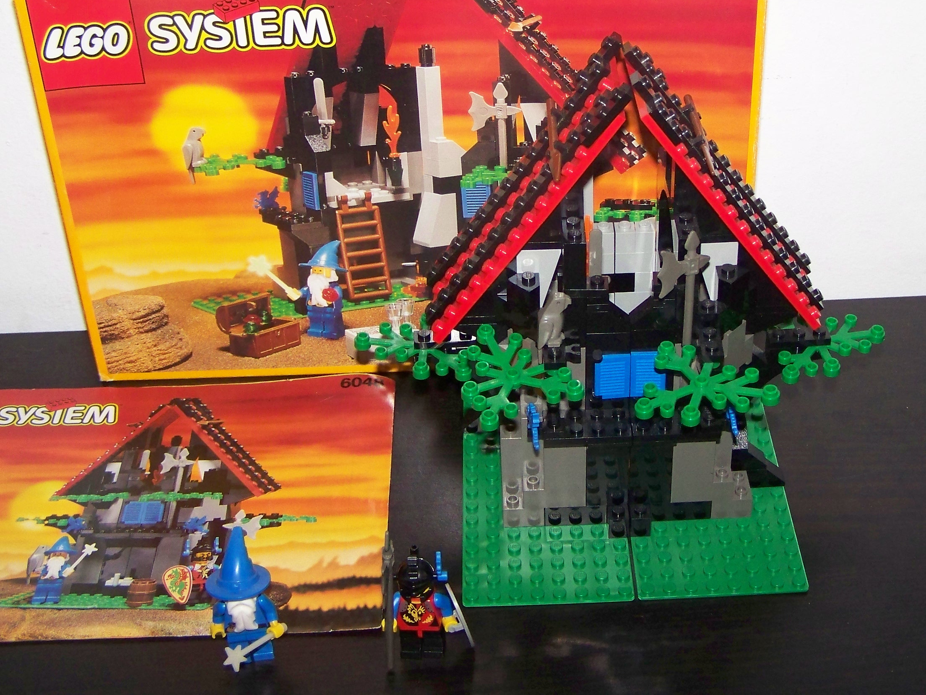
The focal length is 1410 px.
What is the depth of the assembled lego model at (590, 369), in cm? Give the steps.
Opposite edges: (476, 213), (792, 589)
Physical span ≈ 18.2 cm
Apparent span = √((792 - 476)² + (589 - 213)²) = 491 px
Distance = focal length · physical span / apparent span = 1410 · 18.2 / 491 = 52.3 cm
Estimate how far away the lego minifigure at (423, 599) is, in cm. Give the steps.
Opposite edges: (415, 544), (427, 667)
Physical span ≈ 4.2 cm
Apparent span = √((427 - 415)² + (667 - 544)²) = 124 px
Distance = focal length · physical span / apparent span = 1410 · 4.2 / 124 = 47.8 cm
